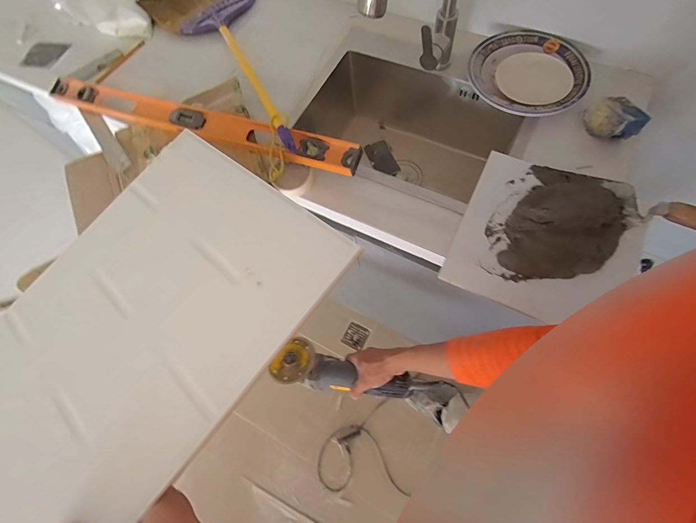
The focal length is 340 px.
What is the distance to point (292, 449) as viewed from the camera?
1.396m

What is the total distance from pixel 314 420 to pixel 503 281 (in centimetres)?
112.8

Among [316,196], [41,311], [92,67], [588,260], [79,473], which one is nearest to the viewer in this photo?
[79,473]

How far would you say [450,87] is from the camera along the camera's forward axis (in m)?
0.835

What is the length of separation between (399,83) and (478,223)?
0.480 m

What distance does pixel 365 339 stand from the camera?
1543 mm

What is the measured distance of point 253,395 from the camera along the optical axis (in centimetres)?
145.1

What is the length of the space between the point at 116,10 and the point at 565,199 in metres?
1.211

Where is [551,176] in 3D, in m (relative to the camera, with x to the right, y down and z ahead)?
(0.396, -0.165, 0.664)

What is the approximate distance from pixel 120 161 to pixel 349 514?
1398 mm

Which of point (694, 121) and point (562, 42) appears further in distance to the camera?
point (694, 121)

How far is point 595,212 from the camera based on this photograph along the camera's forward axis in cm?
57.7

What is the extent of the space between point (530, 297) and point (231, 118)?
0.692 metres

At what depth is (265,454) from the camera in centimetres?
138.1

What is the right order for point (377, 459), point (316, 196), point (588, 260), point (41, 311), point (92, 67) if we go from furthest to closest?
point (377, 459) → point (92, 67) → point (316, 196) → point (588, 260) → point (41, 311)

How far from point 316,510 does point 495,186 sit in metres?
1.329

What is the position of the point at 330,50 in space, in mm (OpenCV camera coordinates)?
(-44, -549, 888)

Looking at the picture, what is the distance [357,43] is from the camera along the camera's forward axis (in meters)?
0.869

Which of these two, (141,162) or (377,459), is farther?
(377,459)

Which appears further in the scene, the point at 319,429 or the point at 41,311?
the point at 319,429

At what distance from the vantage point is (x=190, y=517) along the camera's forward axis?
0.281 meters

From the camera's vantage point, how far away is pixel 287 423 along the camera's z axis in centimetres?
142.8

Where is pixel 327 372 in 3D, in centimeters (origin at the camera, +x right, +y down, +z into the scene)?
(-4.2, 22.7, 69.6)
